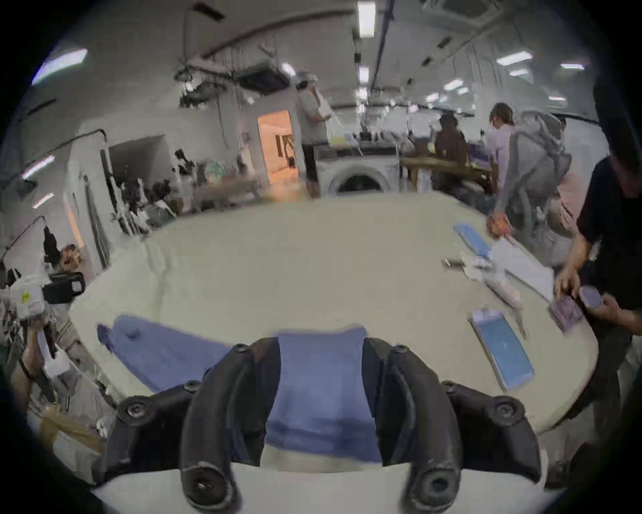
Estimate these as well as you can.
The range from the camera to the point at (386, 206) is 0.81 m.
In camera coordinates, the point at (357, 93) has a depth of 5.49 m.
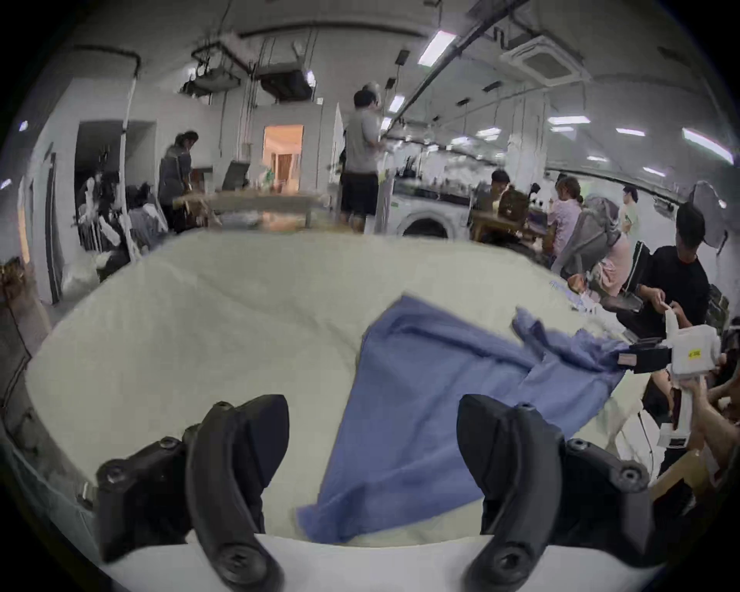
The range from the camera to the point at (507, 351) is 0.34 m.
In camera coordinates, the point at (516, 162) has a depth of 4.64 m.
